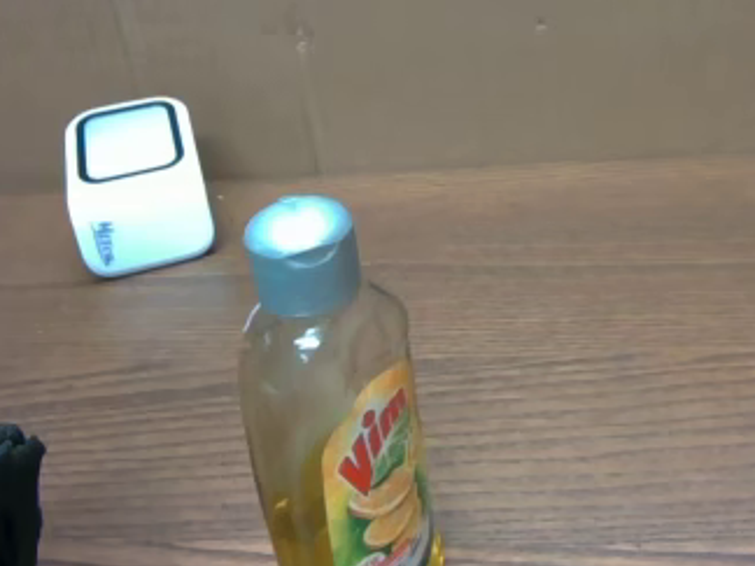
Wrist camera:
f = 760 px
- Left or right of the claw is the bottle at (x=334, y=427)? Format: JSON
- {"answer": "left"}
- Range to the bottle at (x=334, y=427)? (in cm) Format: JSON
- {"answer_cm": 22.0}
